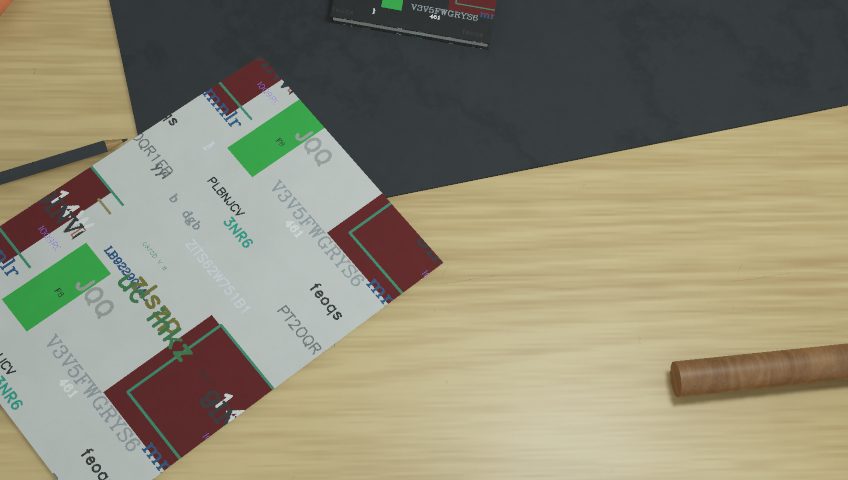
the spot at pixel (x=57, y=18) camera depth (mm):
1117
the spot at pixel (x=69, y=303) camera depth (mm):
1026
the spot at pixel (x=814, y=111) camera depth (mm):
1141
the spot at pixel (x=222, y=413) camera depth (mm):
1005
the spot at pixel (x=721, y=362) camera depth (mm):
1028
